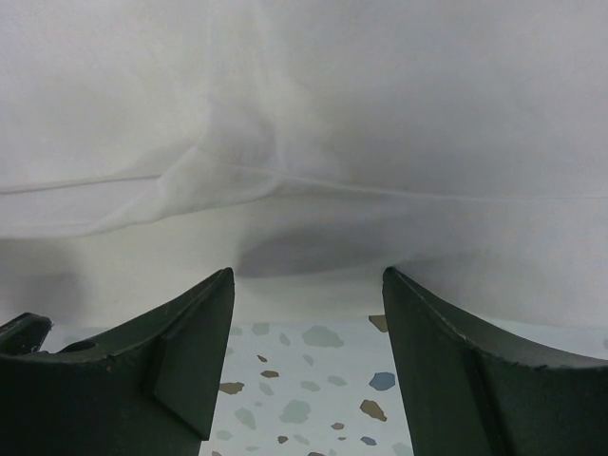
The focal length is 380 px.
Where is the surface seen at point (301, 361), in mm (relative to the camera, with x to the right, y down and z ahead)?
(-5, 65, 191)

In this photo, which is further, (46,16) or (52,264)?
(52,264)

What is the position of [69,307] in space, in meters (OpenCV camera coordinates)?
(-0.135, 0.041, 0.207)

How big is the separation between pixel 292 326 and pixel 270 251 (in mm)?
43

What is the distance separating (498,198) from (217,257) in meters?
0.11

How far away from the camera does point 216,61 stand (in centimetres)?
11.9

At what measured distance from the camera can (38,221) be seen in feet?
0.58

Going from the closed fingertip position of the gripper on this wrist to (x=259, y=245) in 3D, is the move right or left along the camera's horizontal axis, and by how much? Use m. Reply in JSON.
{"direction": "left", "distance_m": 0.020}

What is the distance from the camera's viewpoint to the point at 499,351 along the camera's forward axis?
0.225 ft

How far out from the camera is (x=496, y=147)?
11.6cm

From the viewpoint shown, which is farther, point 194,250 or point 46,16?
point 194,250

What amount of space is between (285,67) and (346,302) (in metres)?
0.10

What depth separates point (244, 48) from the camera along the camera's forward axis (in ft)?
0.38

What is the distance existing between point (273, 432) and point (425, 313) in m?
0.18

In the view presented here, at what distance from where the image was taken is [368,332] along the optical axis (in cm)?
17.0

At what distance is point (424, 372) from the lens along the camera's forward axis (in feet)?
0.32

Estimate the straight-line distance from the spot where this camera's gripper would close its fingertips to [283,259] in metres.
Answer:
0.01

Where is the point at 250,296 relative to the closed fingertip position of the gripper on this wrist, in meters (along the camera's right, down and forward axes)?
(-0.027, 0.011, 0.024)

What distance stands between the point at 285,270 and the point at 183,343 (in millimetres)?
73

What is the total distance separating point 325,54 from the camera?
4.40 inches

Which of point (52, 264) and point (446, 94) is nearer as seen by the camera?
point (446, 94)

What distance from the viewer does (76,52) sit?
12.7 centimetres

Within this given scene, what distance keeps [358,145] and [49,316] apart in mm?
207

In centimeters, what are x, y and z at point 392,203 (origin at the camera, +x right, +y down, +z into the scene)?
(2.9, -1.1, 13.4)

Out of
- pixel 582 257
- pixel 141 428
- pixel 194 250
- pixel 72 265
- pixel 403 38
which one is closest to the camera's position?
pixel 141 428

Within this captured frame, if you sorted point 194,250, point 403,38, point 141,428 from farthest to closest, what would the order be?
point 194,250 → point 403,38 → point 141,428

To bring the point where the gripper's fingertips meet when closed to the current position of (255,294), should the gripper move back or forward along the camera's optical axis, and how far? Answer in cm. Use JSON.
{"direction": "forward", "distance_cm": 2.3}
